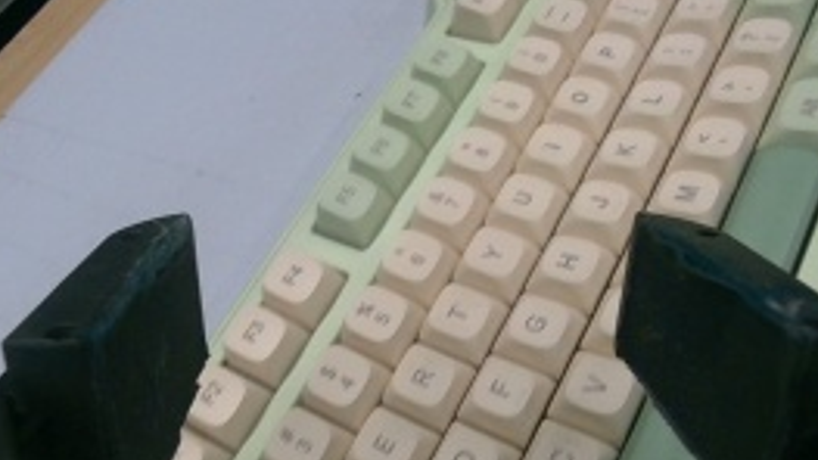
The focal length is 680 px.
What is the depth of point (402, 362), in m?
0.167
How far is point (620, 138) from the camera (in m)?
0.182
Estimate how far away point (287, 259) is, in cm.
18.6
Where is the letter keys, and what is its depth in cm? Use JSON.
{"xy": [449, 383], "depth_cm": 16.2}
